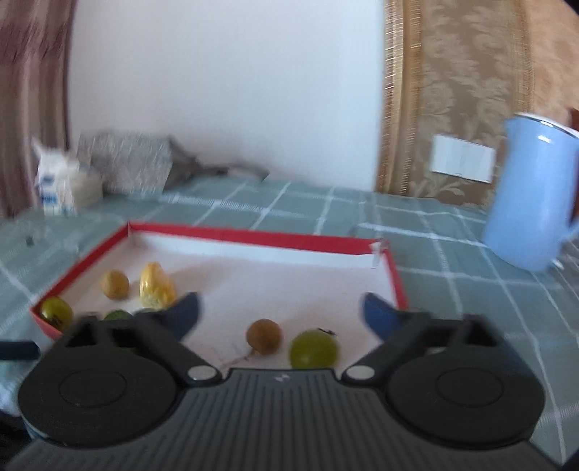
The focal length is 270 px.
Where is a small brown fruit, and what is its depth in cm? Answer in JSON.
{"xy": [263, 335], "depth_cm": 18.8}
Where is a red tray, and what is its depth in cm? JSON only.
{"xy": [232, 236], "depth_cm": 30.7}
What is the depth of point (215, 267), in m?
0.29
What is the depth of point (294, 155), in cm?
72.7
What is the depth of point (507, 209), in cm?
31.2
